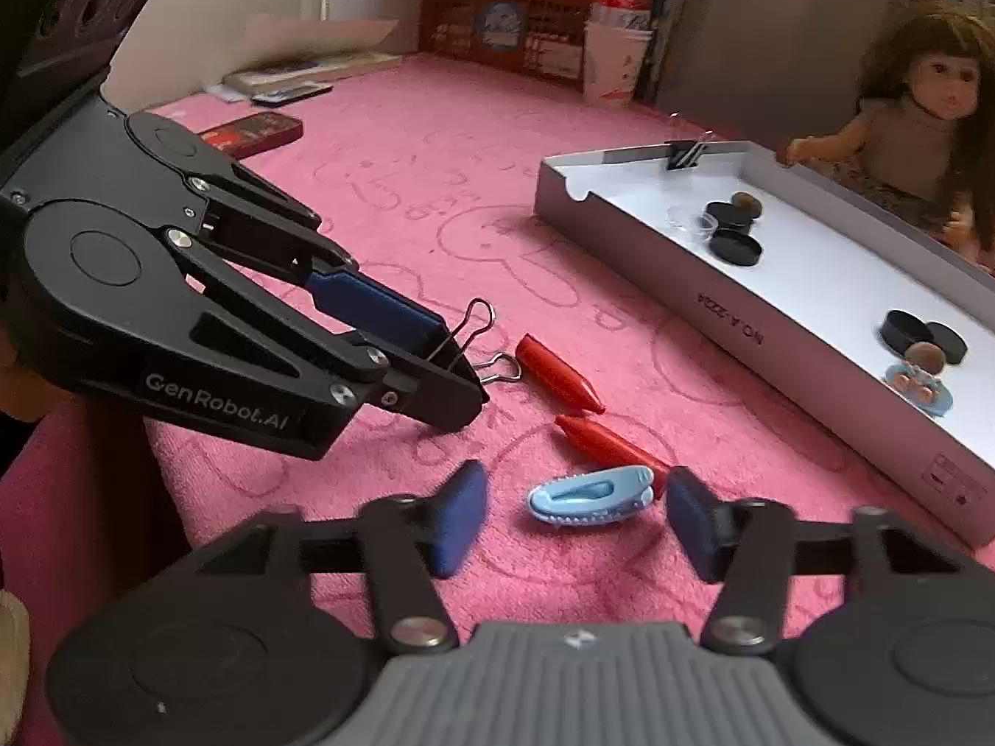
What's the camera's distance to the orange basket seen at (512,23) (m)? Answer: About 0.679 meters.
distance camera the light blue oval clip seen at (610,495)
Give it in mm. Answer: About 162 millimeters.
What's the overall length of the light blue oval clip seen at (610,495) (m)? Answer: About 0.037 meters.
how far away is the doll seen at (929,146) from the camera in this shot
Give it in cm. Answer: About 39.0 centimeters.
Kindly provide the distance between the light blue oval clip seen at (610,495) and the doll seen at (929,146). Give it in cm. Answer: About 43.3 centimeters.
